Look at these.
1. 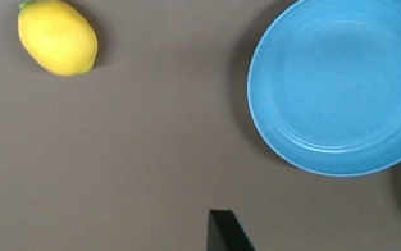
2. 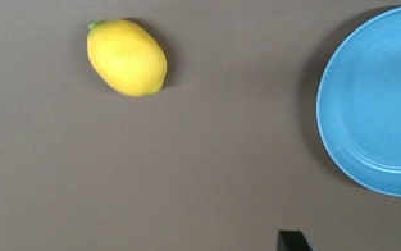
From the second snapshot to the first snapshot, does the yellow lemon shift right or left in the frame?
left

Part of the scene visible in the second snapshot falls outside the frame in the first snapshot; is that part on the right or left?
left

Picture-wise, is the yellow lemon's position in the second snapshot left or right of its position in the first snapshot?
right

